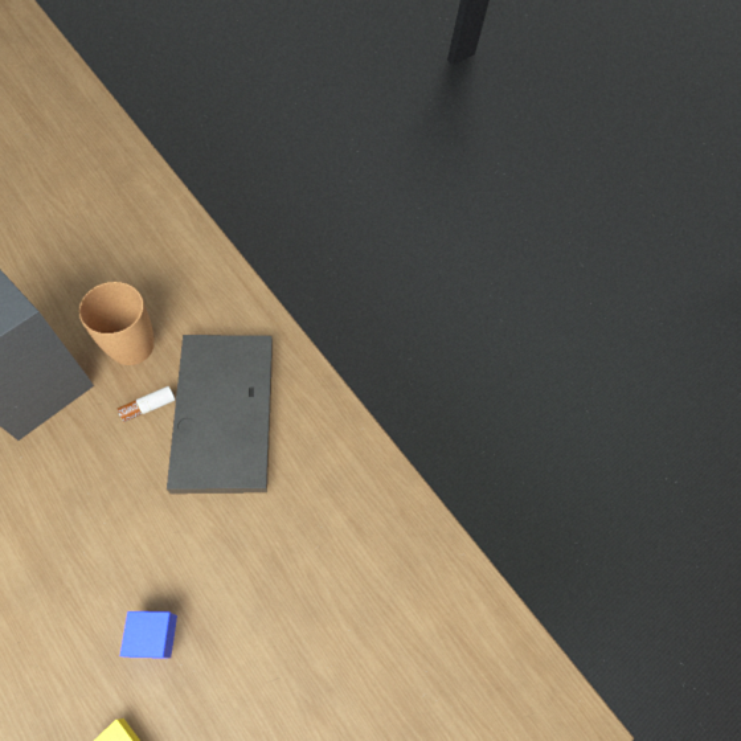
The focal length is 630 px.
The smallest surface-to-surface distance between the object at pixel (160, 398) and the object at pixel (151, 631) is 24 cm.
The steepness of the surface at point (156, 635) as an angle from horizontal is 0 degrees.
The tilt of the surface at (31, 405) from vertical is 0 degrees.
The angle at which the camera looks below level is 64 degrees.
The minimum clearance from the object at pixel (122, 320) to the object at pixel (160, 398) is 5 cm.
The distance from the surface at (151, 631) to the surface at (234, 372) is 33 cm.
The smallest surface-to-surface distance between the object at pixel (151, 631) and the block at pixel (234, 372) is 14 cm.
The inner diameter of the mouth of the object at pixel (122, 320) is 7 cm.
